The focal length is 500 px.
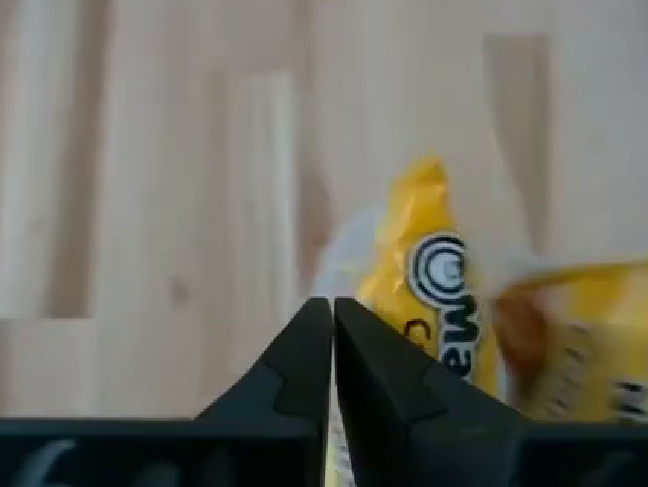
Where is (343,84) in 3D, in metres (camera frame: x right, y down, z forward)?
(0.009, -0.075, 0.234)

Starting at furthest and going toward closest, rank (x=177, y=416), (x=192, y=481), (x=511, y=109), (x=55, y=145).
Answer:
(x=511, y=109), (x=55, y=145), (x=177, y=416), (x=192, y=481)

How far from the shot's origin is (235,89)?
22.9 centimetres

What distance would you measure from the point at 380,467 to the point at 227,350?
0.454 ft

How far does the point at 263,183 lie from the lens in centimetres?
22.0

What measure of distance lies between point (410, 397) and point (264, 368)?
21mm

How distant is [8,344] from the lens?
19.6 cm

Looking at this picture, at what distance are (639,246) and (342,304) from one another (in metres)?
0.184

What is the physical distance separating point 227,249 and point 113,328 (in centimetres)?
5.8

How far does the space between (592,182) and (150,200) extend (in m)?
0.200

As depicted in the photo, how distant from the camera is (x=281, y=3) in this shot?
0.242 m

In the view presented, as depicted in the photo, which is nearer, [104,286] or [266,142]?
[104,286]

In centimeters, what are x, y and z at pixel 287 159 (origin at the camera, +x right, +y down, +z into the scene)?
(-1.7, -3.8, 22.3)

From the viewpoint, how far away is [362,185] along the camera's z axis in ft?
0.732

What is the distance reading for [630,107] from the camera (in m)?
0.242

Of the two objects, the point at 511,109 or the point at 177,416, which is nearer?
the point at 177,416

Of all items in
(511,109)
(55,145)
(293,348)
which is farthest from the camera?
(511,109)

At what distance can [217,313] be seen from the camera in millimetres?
205

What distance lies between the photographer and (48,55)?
0.226 metres

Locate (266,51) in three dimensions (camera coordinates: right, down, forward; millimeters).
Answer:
(-28, -93, 235)

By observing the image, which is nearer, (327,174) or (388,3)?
(327,174)

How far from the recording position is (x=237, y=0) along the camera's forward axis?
240 millimetres
